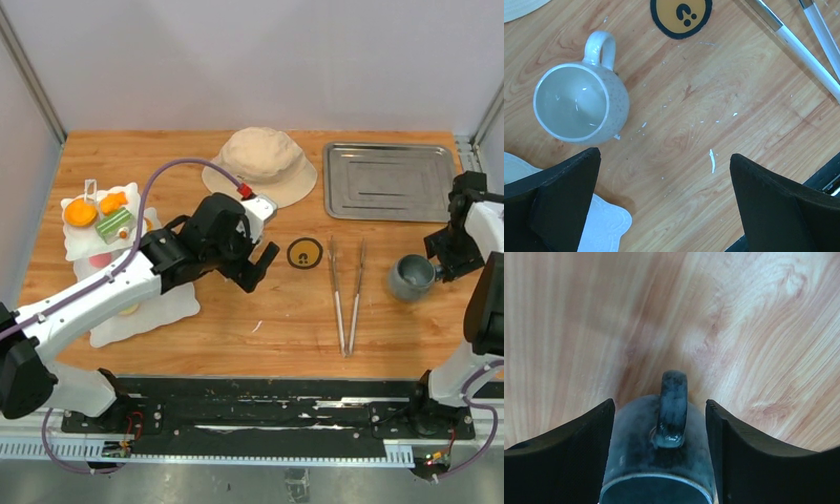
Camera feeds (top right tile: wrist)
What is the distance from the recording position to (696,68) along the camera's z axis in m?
0.310

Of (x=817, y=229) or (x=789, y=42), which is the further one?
(x=789, y=42)

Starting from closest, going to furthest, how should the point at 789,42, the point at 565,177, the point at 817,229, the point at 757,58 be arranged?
the point at 817,229 → the point at 565,177 → the point at 789,42 → the point at 757,58

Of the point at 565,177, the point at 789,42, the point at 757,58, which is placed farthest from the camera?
the point at 757,58

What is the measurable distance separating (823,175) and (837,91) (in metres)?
0.117

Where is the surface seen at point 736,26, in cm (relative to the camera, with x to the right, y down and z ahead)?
(8.6, -13.5, 30.7)

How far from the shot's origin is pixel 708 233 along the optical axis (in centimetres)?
32.2

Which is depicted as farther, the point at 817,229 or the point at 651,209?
the point at 651,209

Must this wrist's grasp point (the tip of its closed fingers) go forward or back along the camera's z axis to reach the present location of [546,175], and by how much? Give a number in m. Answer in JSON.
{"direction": "back", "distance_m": 0.055}

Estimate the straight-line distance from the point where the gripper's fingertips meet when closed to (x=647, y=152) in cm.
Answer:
16.9

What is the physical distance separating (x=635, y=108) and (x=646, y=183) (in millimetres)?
106

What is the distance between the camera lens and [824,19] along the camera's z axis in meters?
0.308

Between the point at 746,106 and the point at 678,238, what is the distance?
209 millimetres

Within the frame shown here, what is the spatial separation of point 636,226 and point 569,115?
0.589 feet

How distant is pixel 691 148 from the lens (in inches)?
12.41

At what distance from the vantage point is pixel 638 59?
30.8 centimetres

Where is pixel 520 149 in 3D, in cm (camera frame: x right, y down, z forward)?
(-21.5, 3.3, 31.2)

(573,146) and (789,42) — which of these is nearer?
(789,42)

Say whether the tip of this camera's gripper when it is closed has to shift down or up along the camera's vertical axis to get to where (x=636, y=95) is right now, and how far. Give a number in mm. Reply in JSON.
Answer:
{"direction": "up", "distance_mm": 62}

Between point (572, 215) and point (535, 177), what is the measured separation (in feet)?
0.092

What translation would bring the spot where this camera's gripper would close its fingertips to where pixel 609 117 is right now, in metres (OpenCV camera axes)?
(-0.058, -0.029, 0.079)

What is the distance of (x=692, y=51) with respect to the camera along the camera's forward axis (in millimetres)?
308

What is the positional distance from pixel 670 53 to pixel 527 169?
0.816ft

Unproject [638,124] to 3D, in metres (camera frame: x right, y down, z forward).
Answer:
(-0.047, -0.002, 0.313)

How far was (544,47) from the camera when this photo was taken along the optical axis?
30.5 centimetres

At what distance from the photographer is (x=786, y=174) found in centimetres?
31.8

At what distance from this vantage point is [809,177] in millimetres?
319
